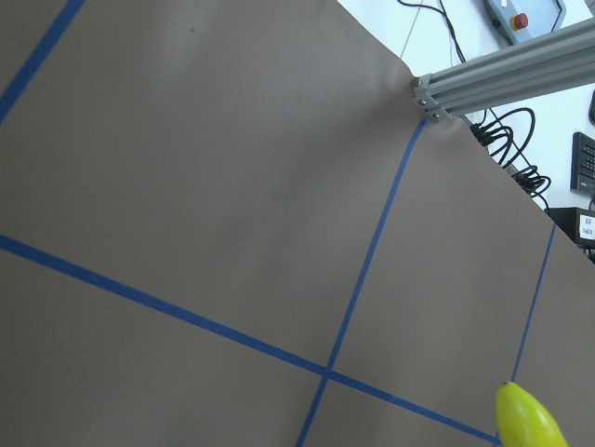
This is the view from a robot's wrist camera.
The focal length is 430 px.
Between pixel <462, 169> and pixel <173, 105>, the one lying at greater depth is pixel <462, 169>.
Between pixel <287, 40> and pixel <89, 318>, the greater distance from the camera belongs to pixel <287, 40>.
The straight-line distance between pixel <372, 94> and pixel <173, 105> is 25.7 centimeters.
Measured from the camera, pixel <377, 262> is 54.6 centimeters away.
